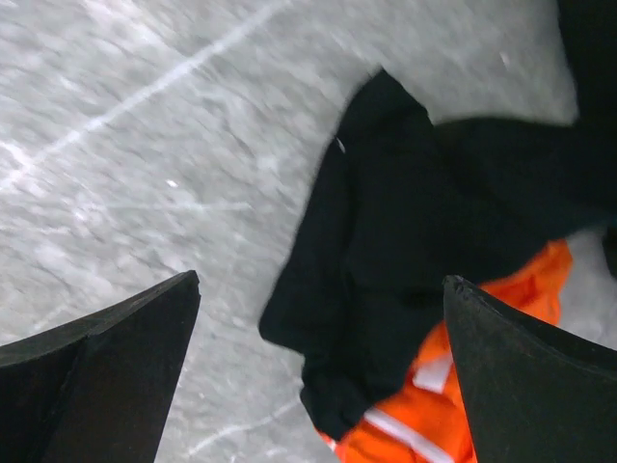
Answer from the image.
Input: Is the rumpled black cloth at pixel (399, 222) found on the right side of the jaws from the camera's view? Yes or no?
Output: yes
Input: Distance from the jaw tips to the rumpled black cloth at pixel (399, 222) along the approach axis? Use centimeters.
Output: About 6.1 centimeters, forward only.
